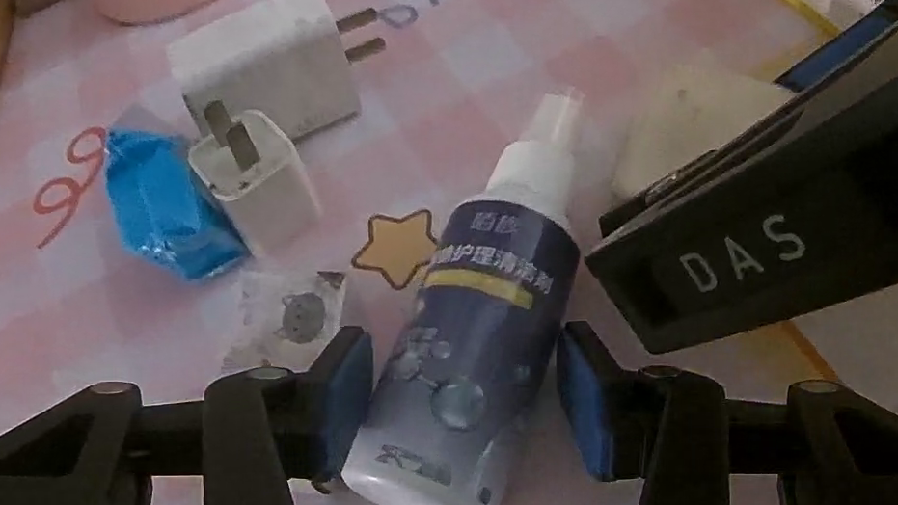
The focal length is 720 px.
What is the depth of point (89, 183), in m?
0.233
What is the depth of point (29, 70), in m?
0.283
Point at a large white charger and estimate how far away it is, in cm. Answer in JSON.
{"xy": [266, 72], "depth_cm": 20.7}
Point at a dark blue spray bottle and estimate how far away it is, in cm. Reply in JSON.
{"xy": [468, 323], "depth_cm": 14.9}
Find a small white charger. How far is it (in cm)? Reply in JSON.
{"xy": [261, 177], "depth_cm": 19.0}
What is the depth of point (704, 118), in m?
0.183
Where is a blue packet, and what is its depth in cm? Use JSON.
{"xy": [164, 211], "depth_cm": 18.4}
